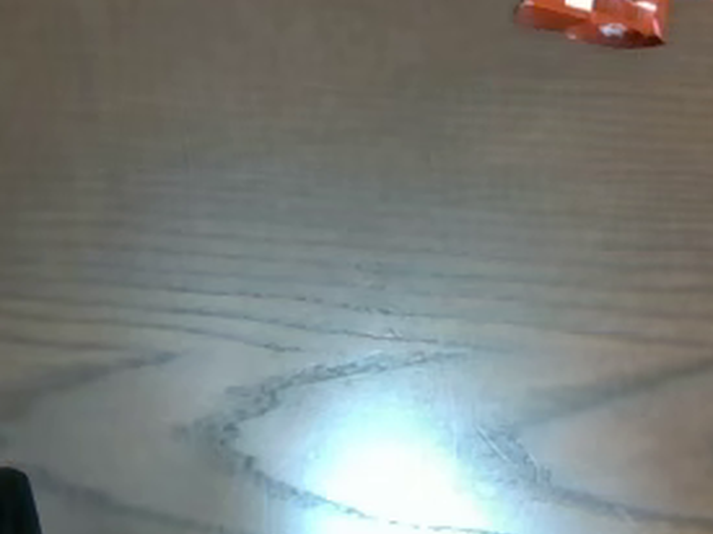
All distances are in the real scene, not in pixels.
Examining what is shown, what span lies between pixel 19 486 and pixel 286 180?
220 mm

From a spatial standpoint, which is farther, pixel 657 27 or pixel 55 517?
pixel 55 517

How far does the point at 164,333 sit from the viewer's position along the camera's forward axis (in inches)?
12.81

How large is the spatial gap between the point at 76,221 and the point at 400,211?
0.388ft

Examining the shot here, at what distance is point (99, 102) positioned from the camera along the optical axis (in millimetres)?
308

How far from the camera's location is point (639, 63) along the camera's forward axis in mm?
300

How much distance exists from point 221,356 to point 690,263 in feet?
0.601

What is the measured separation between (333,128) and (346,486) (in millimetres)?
139

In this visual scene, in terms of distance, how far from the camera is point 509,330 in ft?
1.057

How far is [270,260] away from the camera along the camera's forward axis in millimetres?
319

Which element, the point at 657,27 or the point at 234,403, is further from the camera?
the point at 234,403

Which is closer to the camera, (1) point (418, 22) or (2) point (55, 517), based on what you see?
(1) point (418, 22)

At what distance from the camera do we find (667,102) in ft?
0.993

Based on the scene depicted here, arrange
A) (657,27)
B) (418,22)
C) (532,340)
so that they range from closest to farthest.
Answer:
(657,27), (418,22), (532,340)

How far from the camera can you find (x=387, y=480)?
336mm

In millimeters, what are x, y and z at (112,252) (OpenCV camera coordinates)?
(-88, -6, 319)

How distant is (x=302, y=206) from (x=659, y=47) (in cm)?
14.5

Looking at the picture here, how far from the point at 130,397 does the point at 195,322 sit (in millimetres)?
39

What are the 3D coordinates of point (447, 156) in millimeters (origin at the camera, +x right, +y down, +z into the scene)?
(34, -41, 309)

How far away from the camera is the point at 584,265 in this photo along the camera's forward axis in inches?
12.46

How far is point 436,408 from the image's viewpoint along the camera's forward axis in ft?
1.081

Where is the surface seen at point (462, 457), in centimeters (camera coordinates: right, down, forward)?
(4.3, 7.5, 33.4)

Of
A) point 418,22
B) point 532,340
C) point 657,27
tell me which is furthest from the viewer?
point 532,340
